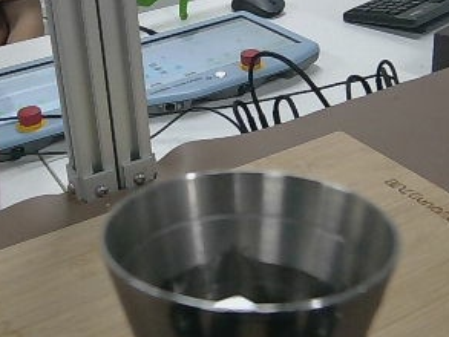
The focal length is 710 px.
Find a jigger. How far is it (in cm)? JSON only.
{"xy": [252, 274], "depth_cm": 22.2}
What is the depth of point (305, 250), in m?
0.217
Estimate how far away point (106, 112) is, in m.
0.541
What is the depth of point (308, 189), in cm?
21.8
